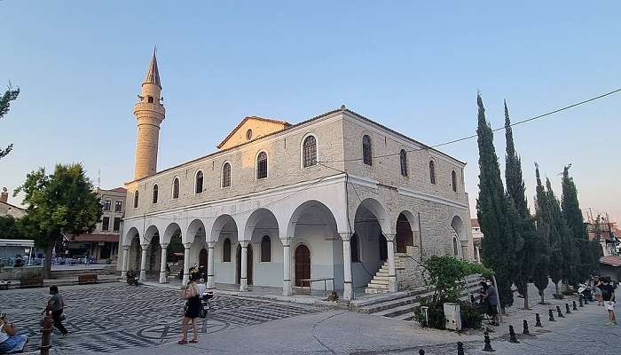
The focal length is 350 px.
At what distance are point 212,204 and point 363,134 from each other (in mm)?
9310

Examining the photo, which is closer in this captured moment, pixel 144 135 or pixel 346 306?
pixel 346 306

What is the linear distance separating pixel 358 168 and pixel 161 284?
15.1m

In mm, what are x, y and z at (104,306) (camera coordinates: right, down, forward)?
(-7934, 4965, 13492)

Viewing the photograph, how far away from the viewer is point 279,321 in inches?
393

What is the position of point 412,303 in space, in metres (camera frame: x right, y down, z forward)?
(3.79, 4.69, 13.10)

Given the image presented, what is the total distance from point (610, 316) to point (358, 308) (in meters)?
7.42

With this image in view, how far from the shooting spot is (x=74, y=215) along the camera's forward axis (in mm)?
25016

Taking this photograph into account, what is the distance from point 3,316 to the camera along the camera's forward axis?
7039 mm

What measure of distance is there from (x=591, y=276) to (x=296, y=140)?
21360mm

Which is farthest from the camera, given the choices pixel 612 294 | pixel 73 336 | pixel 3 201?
pixel 3 201

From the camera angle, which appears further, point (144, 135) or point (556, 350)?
point (144, 135)

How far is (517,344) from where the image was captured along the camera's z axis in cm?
770

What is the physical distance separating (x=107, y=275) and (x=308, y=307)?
73.8 feet

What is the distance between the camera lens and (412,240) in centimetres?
1703

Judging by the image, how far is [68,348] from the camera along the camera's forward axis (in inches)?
289

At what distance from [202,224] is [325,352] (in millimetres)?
15758

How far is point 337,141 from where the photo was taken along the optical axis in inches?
545

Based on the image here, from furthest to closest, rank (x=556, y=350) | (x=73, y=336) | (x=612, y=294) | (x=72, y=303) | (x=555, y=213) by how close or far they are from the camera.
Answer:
(x=555, y=213), (x=72, y=303), (x=612, y=294), (x=73, y=336), (x=556, y=350)

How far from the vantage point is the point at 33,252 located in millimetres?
36531

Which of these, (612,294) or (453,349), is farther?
(612,294)

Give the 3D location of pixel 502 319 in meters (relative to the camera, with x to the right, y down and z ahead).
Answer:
(6.21, 4.60, 11.34)

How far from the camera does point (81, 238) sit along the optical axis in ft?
129
